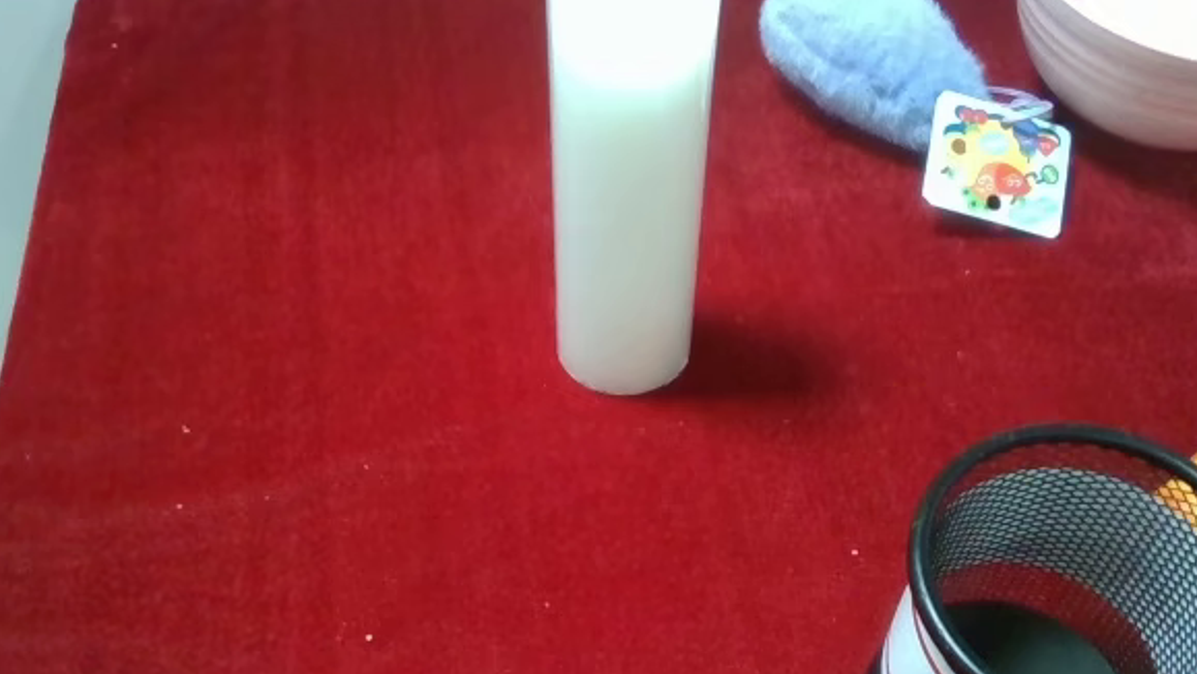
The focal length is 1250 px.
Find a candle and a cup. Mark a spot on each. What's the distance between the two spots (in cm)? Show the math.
Candle: pixel (629, 50), depth ≈ 33.8 cm
Cup: pixel (1080, 598), depth ≈ 38.2 cm
Difference across the image ≈ 20.3 cm
Depth difference = 38.2 − 33.8 = 4.4 cm
Total distance = √(difference across the image² + depth difference²) = √(20.3² + 4.4²) = 20.8 cm
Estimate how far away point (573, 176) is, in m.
0.376
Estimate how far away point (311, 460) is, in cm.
44.0
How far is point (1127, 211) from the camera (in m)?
0.507
